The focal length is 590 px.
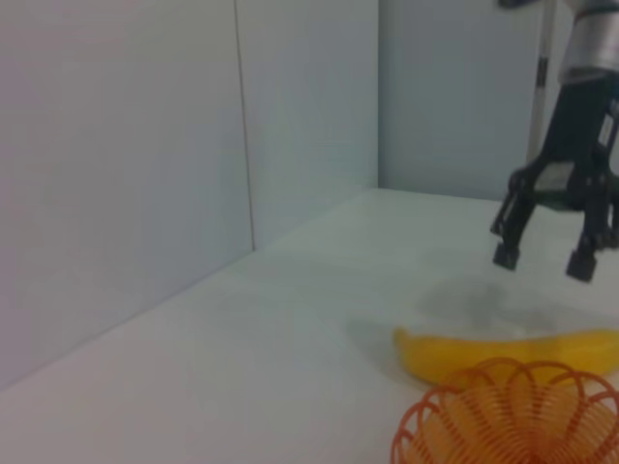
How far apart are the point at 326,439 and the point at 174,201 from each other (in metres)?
0.305

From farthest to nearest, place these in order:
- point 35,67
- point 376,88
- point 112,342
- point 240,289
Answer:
1. point 376,88
2. point 240,289
3. point 112,342
4. point 35,67

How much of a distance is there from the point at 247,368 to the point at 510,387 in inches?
8.22

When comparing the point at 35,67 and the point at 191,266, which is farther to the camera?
the point at 191,266

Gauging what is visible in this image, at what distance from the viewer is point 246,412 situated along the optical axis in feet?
1.424

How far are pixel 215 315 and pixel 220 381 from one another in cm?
11.7

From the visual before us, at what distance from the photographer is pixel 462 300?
23.37 inches

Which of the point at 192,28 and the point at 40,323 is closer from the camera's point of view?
the point at 40,323

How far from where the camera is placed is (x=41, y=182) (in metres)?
0.475

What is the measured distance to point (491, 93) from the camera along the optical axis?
88.7 cm

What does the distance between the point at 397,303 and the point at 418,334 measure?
111 mm

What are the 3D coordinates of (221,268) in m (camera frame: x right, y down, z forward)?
(-0.096, 0.040, 0.690)

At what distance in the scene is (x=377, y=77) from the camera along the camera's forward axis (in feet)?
3.165

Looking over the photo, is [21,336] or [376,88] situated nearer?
[21,336]

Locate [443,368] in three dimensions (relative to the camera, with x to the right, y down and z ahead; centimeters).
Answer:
(10.6, 10.2, 44.8)

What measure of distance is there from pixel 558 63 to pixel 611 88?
1.334ft

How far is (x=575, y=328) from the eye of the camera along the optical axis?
532mm

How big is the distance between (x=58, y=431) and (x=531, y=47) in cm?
76.3

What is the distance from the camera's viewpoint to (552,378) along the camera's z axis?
0.393m

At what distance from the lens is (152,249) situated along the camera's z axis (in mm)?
591

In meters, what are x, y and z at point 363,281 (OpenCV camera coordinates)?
(0.066, 0.052, 0.644)

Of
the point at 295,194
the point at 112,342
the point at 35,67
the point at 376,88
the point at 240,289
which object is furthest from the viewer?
the point at 376,88

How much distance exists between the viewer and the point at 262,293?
62.7cm
